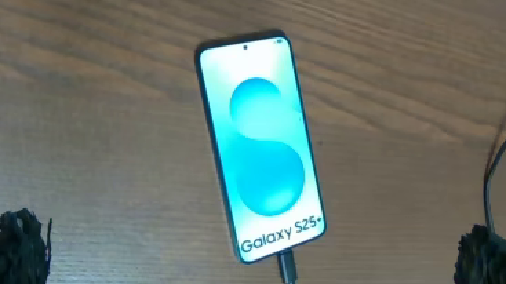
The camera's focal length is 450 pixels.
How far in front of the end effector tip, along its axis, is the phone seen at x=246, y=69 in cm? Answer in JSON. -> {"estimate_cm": 22.7}
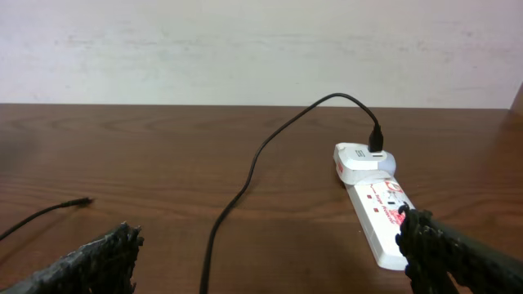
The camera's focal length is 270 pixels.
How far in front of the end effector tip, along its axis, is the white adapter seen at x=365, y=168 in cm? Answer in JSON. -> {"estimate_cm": 21.3}
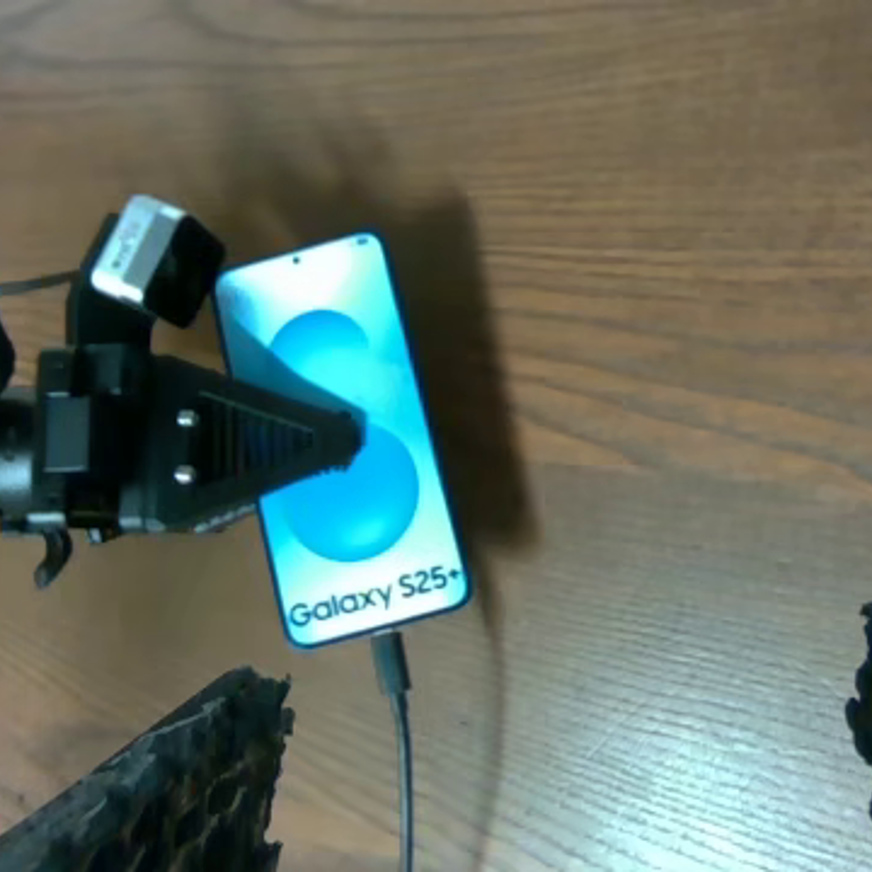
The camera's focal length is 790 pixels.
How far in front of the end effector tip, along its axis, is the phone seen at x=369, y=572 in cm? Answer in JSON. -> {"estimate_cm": 17.4}
